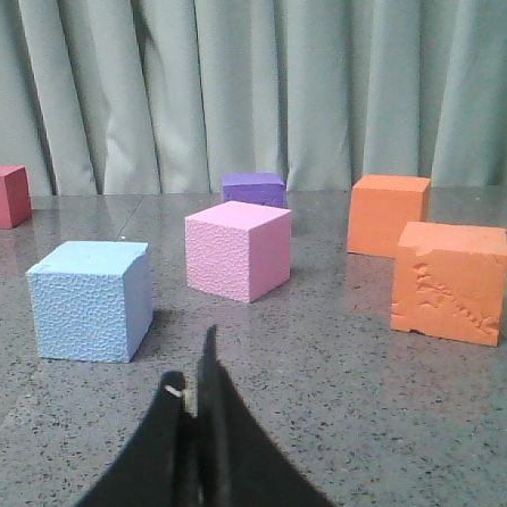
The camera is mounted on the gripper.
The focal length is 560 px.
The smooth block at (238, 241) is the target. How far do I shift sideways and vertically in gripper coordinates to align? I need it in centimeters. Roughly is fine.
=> 3 to the right, then 6 down
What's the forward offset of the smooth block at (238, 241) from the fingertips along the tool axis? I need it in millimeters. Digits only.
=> 291
